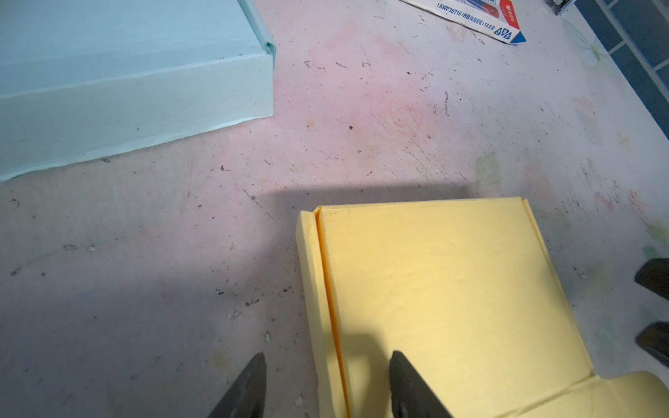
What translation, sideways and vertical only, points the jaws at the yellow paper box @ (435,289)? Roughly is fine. right: 6cm / up: 1cm
